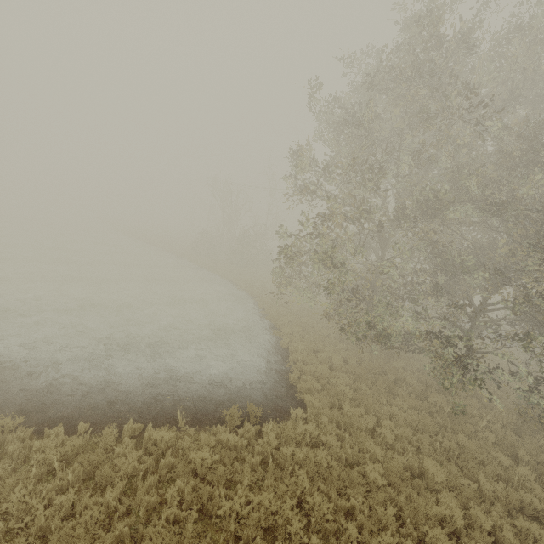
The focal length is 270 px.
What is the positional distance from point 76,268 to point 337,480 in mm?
24140

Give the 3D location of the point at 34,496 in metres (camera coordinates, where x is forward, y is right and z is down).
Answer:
(4.88, -4.26, 4.03)

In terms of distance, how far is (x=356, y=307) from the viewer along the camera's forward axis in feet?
39.8

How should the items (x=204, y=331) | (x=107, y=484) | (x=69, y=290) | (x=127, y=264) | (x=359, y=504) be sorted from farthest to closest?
(x=127, y=264) → (x=69, y=290) → (x=204, y=331) → (x=359, y=504) → (x=107, y=484)

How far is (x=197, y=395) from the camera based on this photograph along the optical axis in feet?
30.4

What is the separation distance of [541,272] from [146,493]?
40.1ft

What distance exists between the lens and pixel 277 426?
25.8 ft

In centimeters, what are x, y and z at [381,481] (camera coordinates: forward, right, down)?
(668, 268, 515)

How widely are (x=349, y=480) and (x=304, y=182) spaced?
11.2m

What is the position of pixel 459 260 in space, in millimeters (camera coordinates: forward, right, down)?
(10641, 7332, -449)

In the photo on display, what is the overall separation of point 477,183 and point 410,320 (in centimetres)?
571

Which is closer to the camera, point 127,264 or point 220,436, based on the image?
point 220,436

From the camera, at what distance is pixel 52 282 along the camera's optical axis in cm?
1780

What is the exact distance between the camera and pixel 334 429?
8.41m

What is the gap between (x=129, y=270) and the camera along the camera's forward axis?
81.0 feet

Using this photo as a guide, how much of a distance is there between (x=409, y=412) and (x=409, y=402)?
19.9 inches

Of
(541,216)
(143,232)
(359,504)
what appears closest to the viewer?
(359,504)

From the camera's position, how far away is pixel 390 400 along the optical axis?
35.2ft

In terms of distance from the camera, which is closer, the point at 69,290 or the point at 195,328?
the point at 195,328

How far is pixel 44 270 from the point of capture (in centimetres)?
1992

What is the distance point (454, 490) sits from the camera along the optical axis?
738 cm

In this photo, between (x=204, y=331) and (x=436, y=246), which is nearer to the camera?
(x=436, y=246)
